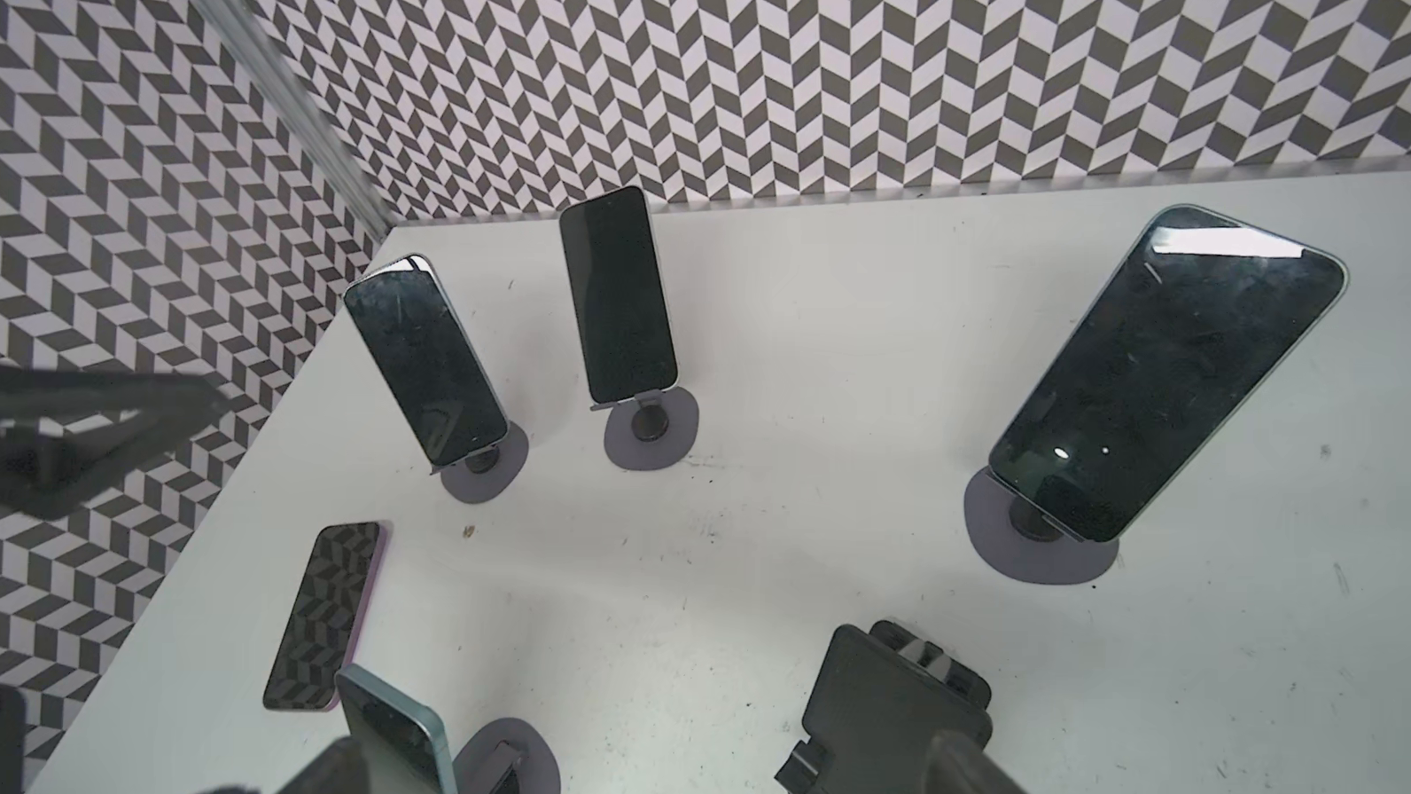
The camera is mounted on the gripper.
Tell me if the glossy black phone @ [399, 306] would slide into a 4 centimeters opening without touching the sides.
=> No
what is distance between the glossy black phone @ [399, 306] and the stand @ [1019, 543]
Use a full sentence.
=> The distance separating the glossy black phone @ [399, 306] and the stand @ [1019, 543] is roughly 44.9 centimeters.
What's farther from the viewpoint: the glossy black phone @ [399, 306] or the stand @ [1019, 543]? Use a full sentence.
=> Looking at the glossy black phone @ [399, 306] and the stand @ [1019, 543], the one further back is the glossy black phone.
